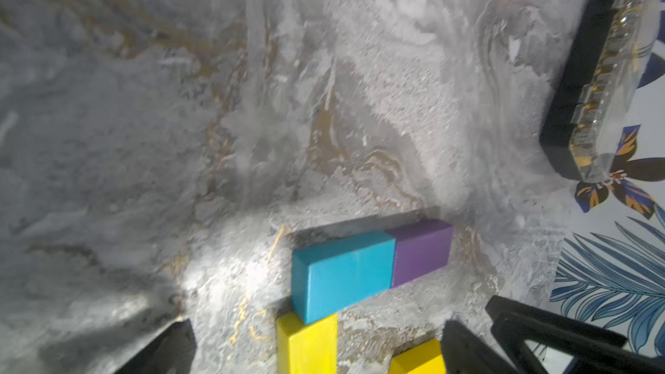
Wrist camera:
Operator: What is the forward (approach-axis) distance from the jaw tips to the teal block near [343, 276] in inches?
Robot: 1.4 inches
Operator: how far is the teal block near [343, 276] off the gripper centerline, left or right in inches?
Robot: right 0.5 inches
